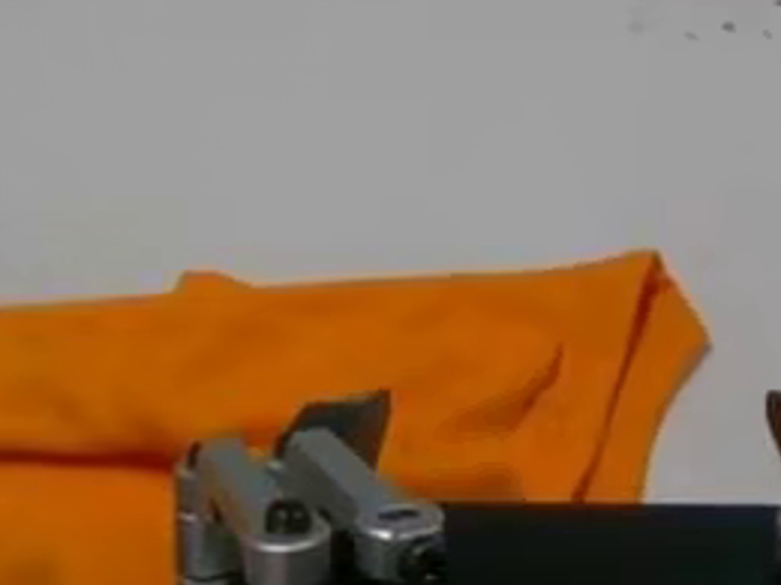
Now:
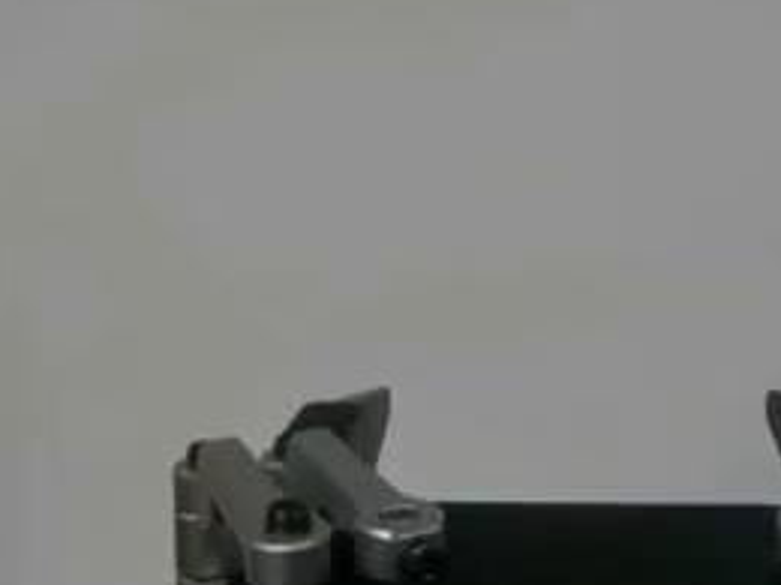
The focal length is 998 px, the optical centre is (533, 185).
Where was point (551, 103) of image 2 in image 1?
[471, 160]
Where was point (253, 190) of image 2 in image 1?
[180, 230]
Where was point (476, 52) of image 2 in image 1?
[407, 103]
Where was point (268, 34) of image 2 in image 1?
[211, 70]
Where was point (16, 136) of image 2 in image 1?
out of view
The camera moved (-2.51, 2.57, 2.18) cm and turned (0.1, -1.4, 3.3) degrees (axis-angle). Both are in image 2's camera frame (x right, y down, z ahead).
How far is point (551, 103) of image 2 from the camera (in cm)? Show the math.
Same point in image 1: (471, 160)
Lens distortion: small
With the camera's turn undone = (471, 160) rotated by (-0.1, 1.4, -3.3) degrees = (494, 165)
Shift in y = 165 - 103 = 62 px
Pixels from centre = 165 - 185 = -20 px
Depth = (focal length * move down - pixels from centre * move ahead) / shift = (998 * 2.57 - (-20) * 2.18) / 62 = (2564.86 - (-43.6)) / 62 = 2608.46 / 62 = 42.1 cm
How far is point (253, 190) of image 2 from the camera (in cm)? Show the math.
Same point in image 1: (180, 230)
Lens distortion: small
With the camera's turn undone = (180, 230) rotated by (-0.1, 1.4, -3.3) degrees = (210, 251)
Shift in y = 251 - 190 = 61 px
Pixels from centre = 251 - 185 = 66 px
Depth = (focal length * move down - pixels from centre * move ahead) / shift = (998 * 2.57 - 66 * 2.18) / 61 = (2564.86 - 143.88) / 61 = 2420.98 / 61 = 39.7 cm
